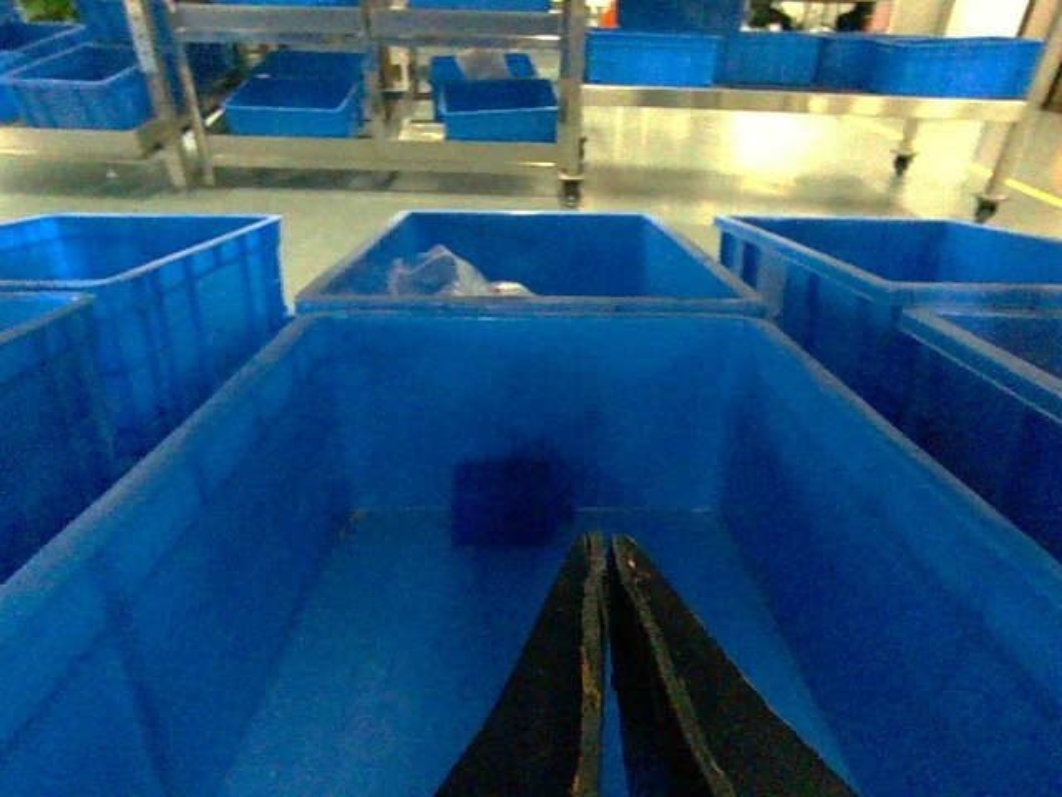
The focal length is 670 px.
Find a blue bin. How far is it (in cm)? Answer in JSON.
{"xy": [654, 269], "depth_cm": 82.5}
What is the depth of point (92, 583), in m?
0.21
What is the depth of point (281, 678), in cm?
36.7
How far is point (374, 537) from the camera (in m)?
0.49
